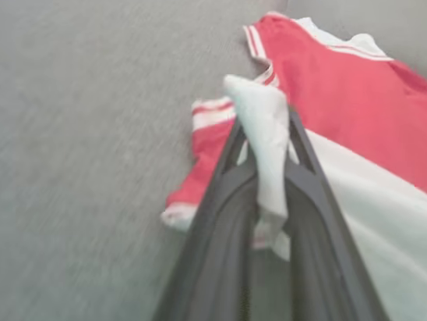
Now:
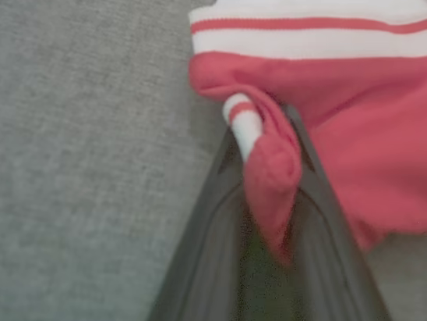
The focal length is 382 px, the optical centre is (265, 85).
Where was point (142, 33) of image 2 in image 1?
[196, 86]
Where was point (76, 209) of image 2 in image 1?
[175, 143]
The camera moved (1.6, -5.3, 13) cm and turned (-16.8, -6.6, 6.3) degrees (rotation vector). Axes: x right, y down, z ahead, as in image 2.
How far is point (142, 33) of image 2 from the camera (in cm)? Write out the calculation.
Same point in image 1: (196, 86)
Lens distortion: small
Without the rotation = (196, 86) rotated by (16.8, 6.6, -6.3) degrees = (233, -23)
Parallax in x = 233 - 142 = 91 px
Pixels from centre = 233 - 265 = -32 px
Depth = (focal length * move right - pixels from centre * move ahead) / parallax = (382 * 1.6 - (-32) * 13) / 91 = (611.2 - (-416)) / 91 = 1027.2 / 91 = 11.3 cm
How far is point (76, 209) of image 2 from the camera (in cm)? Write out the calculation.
Same point in image 1: (175, 143)
Lens distortion: small
Without the rotation = (175, 143) rotated by (16.8, 6.6, -6.3) degrees = (221, 37)
Parallax in y = 37 - 209 = -172 px
Pixels from centre = 37 - 85 = -48 px
Depth = (focal length * move down - pixels from centre * move ahead) / parallax = (382 * (-5.3) - (-48) * 13) / (-172) = (-2024.6 - (-624)) / (-172) = -1400.6 / (-172) = 8.1 cm
